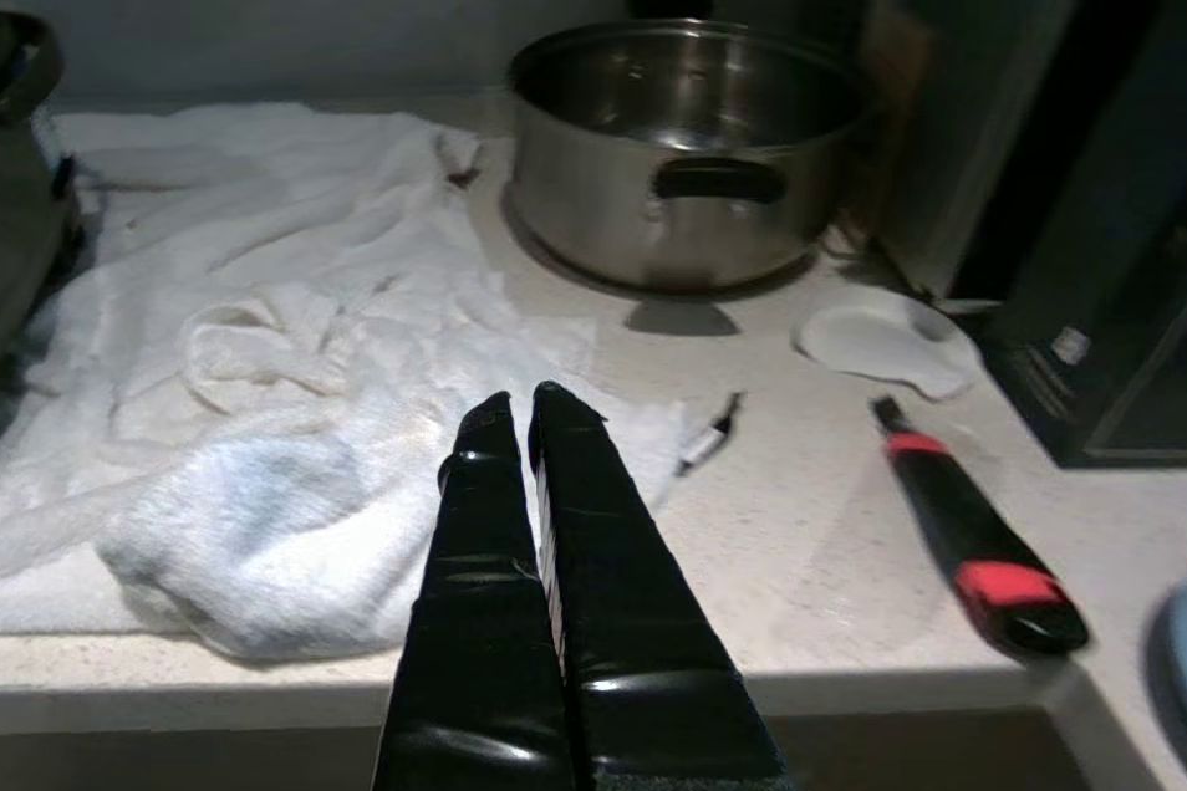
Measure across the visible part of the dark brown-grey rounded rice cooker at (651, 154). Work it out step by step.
Physical size ≈ 21.4 cm
Edge pixels: (515, 152), (846, 158)
Size in pixels = √((846 - 515)² + (158 - 152)²) = 331 px
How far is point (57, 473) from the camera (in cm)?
42.3
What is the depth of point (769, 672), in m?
0.360
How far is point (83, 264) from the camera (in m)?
0.573
